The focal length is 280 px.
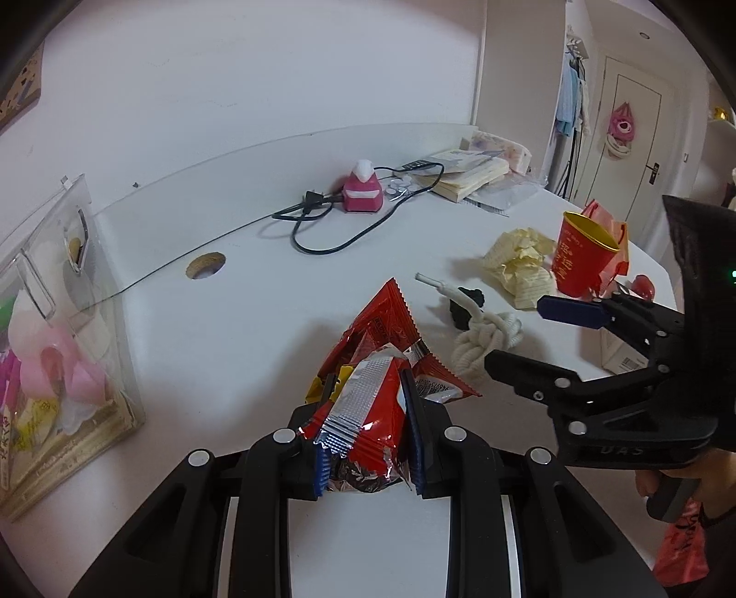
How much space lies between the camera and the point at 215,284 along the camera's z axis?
0.257 metres

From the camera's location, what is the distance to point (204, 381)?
0.605 feet

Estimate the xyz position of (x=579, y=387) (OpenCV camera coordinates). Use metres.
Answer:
(0.092, 0.031, 0.094)

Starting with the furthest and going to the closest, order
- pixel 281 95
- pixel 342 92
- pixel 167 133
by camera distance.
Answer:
pixel 342 92
pixel 281 95
pixel 167 133

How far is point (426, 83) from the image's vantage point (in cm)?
40.3

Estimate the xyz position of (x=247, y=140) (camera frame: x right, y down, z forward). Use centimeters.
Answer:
(-14.8, -22.1, 28.1)

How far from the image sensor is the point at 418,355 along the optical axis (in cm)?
15.0

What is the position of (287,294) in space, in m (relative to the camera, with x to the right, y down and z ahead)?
(-0.072, -0.020, 0.250)

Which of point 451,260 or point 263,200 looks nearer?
point 451,260

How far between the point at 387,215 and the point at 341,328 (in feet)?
0.622

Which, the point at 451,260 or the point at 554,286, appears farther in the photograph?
the point at 451,260

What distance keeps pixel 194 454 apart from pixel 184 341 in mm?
179

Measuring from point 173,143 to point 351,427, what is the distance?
0.339 m

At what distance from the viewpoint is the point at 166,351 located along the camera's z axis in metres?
0.199

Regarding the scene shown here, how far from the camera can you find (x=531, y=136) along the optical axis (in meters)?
0.475

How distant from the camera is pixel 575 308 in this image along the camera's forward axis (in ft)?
0.529

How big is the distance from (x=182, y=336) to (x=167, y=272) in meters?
0.117

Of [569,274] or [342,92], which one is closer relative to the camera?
[569,274]

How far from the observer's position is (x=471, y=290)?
0.246 metres

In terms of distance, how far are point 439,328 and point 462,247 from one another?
5.42 inches

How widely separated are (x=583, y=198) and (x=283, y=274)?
3.281m

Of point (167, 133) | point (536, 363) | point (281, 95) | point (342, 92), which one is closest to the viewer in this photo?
point (536, 363)

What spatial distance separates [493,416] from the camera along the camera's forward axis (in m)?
0.174
